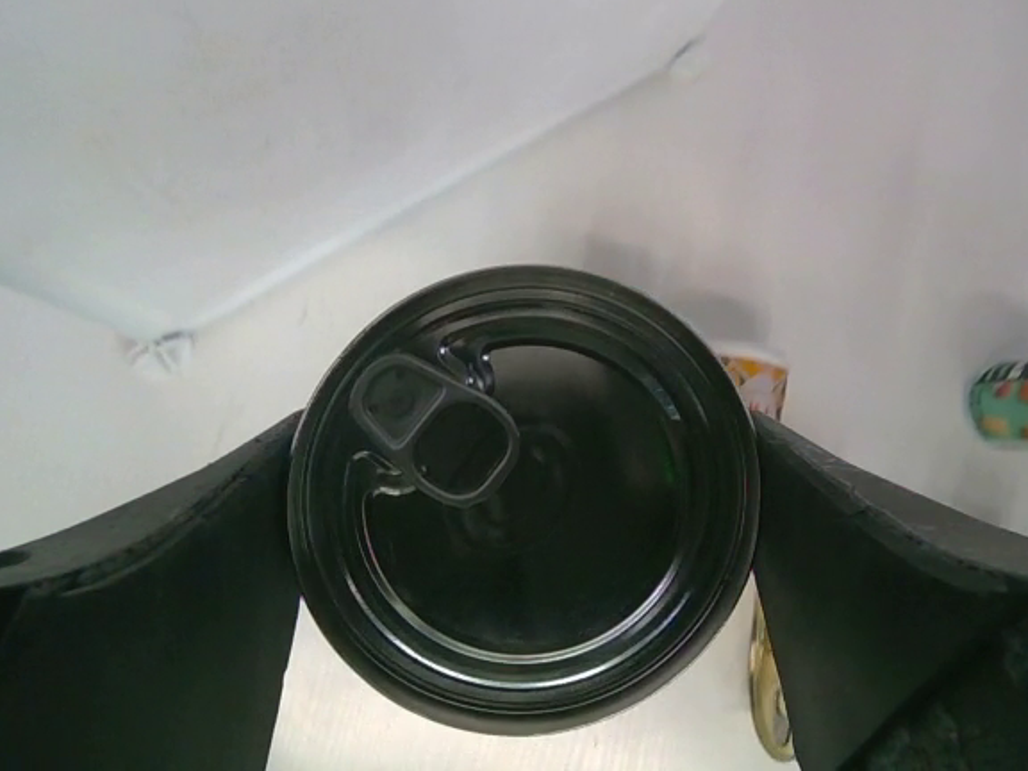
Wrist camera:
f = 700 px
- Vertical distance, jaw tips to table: 294 millimeters
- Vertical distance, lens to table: 442 millimeters
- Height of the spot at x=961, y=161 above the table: 0 millimeters
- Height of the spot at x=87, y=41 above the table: 272 millimeters
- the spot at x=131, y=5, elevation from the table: 277 millimeters
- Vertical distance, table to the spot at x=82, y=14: 280 millimeters
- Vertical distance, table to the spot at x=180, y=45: 255 millimeters
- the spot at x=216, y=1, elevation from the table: 266 millimeters
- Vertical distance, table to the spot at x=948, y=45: 0 millimeters
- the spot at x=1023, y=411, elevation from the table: 52 millimeters
